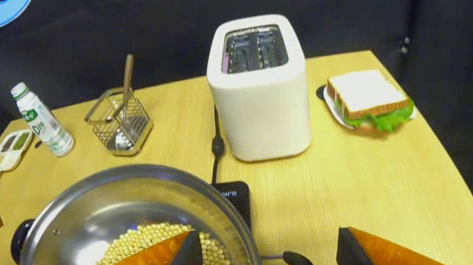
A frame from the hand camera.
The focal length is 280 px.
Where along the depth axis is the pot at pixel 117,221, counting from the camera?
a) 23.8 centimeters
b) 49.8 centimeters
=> a
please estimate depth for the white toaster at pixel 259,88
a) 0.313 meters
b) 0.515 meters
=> a
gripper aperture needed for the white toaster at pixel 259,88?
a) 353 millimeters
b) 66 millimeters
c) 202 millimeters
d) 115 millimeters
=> d
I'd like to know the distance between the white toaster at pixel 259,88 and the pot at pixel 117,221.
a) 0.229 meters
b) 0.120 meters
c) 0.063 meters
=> a
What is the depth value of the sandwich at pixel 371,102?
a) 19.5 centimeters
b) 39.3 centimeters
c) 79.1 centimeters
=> b
